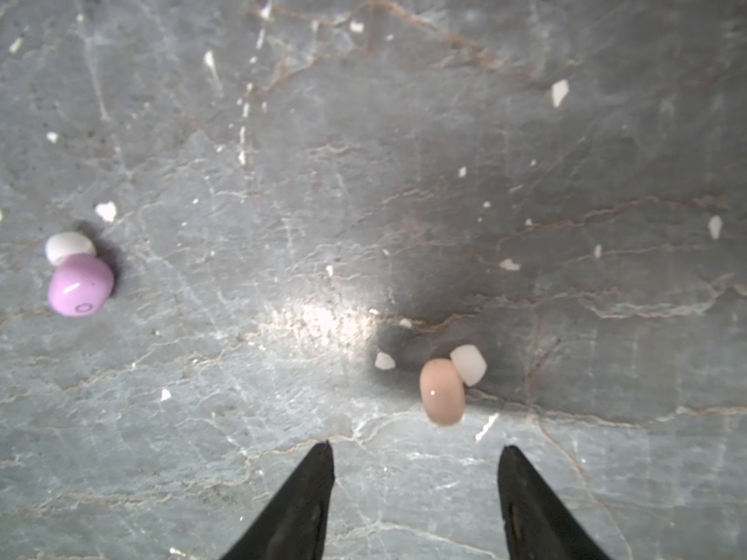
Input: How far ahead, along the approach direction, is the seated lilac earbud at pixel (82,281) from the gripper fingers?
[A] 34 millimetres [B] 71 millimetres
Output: A
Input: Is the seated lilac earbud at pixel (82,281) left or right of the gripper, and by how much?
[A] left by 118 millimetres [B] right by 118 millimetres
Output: A
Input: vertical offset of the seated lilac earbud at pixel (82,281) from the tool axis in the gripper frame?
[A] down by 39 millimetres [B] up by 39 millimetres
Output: B
